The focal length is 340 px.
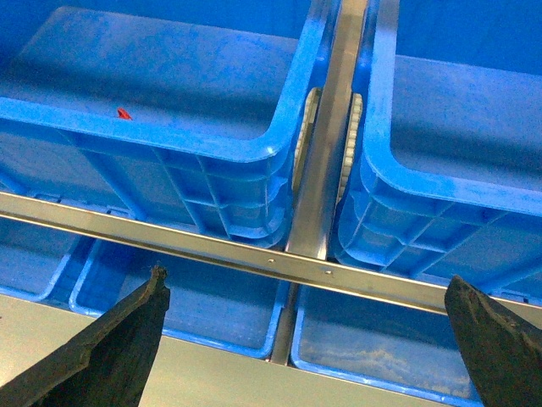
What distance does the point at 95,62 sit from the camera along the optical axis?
463mm

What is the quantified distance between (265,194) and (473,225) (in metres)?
0.13

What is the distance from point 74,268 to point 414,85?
0.74 meters

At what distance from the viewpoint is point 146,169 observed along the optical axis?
0.24 metres

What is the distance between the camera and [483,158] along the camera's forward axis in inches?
15.48

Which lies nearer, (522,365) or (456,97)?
(522,365)

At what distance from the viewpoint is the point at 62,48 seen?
47.4 centimetres

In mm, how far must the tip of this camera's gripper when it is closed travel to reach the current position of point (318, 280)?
271

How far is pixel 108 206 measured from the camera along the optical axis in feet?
1.09

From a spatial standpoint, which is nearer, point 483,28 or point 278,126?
point 278,126

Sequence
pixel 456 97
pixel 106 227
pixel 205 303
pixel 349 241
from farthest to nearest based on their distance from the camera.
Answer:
pixel 205 303 > pixel 456 97 > pixel 106 227 > pixel 349 241

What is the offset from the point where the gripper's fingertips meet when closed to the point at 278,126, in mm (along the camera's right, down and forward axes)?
(-8, -72, 97)

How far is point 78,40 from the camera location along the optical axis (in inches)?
18.93

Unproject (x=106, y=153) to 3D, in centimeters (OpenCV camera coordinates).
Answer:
(-11.2, -3.7, 22.3)

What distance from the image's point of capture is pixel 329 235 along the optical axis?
32.3 cm

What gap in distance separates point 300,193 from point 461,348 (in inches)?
10.11

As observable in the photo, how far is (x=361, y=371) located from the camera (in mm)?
727

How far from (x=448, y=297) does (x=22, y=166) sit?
1.099ft

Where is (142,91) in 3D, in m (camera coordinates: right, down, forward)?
(-0.174, -0.154, 0.440)

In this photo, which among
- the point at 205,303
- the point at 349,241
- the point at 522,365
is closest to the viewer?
the point at 522,365

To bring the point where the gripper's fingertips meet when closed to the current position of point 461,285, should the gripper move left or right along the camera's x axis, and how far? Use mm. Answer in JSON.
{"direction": "right", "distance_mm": 43}

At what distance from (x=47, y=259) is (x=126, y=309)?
3.099ft

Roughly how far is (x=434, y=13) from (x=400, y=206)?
0.33 meters

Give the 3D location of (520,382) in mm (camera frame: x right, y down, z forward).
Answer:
(53, 38, 74)

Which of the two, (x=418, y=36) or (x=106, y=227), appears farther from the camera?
(x=418, y=36)

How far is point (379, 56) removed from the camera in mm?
228

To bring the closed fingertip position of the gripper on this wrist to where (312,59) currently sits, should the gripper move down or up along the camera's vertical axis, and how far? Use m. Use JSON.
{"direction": "up", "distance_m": 0.125}
